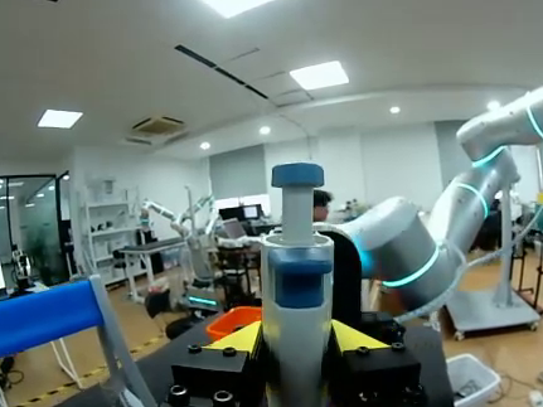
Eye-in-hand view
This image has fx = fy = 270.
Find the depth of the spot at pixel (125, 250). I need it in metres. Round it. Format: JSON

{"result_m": 3.1}

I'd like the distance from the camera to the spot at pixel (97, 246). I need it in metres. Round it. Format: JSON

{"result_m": 3.9}

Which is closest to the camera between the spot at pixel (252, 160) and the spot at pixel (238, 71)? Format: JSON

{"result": "spot at pixel (238, 71)"}

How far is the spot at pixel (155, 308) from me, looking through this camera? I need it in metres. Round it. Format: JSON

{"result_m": 1.6}

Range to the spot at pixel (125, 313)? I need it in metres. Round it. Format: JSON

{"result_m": 2.7}

